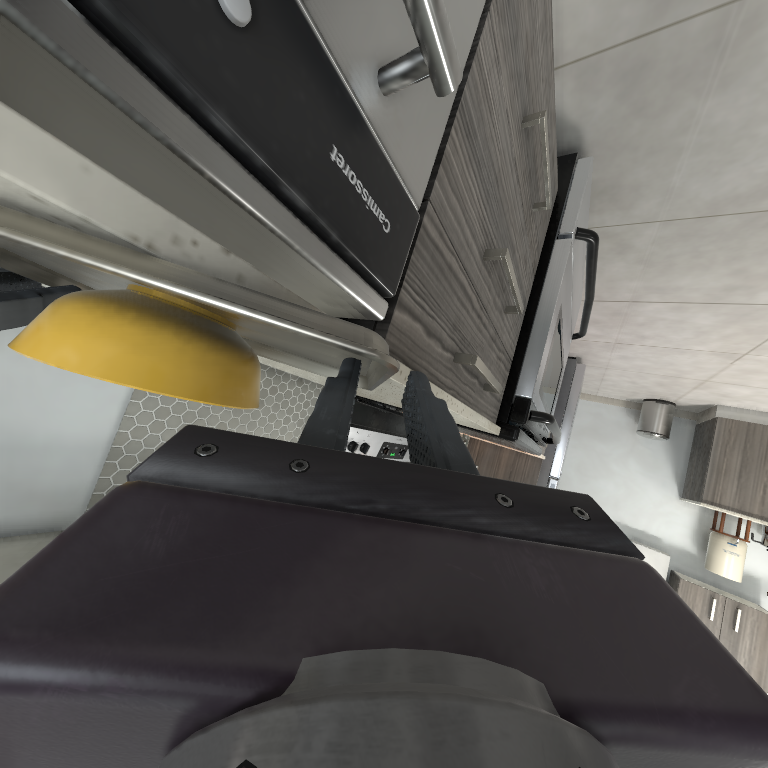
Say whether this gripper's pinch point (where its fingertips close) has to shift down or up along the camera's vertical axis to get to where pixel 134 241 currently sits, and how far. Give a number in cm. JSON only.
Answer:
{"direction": "up", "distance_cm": 5.9}

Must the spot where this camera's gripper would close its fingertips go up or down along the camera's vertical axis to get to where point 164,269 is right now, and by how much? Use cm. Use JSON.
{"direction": "up", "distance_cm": 4.9}

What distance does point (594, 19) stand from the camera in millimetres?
626

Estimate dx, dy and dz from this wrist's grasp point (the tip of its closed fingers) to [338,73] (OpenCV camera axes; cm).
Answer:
(-3.1, -21.6, 1.6)

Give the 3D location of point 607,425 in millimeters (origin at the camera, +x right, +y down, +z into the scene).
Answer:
(2543, 472, 3276)

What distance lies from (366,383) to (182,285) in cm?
23.2

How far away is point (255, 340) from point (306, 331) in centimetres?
22.8

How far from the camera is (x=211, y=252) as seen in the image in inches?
5.78

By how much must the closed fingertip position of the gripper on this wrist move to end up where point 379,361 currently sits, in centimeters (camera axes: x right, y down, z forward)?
(-0.1, -0.9, -5.7)

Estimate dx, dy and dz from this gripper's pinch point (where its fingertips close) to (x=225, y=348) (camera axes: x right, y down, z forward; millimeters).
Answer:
(-109, -23, 14)

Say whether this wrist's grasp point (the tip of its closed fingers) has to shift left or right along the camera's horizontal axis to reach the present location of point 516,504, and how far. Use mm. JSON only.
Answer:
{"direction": "right", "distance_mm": 34}

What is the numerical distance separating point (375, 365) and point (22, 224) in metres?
0.184

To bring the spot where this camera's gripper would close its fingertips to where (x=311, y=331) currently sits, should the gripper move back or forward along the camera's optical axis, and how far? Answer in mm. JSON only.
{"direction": "back", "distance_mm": 62}

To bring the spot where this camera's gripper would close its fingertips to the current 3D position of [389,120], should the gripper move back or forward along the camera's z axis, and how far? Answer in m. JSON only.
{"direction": "forward", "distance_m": 0.062}

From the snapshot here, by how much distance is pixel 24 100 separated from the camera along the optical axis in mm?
137

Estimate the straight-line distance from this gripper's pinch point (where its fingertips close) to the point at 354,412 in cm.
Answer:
93.1

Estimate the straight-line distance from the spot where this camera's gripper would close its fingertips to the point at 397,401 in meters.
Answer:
0.480

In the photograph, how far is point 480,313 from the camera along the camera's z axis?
1.723 ft

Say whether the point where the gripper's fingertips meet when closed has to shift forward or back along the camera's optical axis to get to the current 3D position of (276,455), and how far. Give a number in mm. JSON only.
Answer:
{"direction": "back", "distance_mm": 118}

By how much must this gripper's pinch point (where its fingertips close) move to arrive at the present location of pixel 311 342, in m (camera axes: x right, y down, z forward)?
(-0.054, -0.030, 0.035)
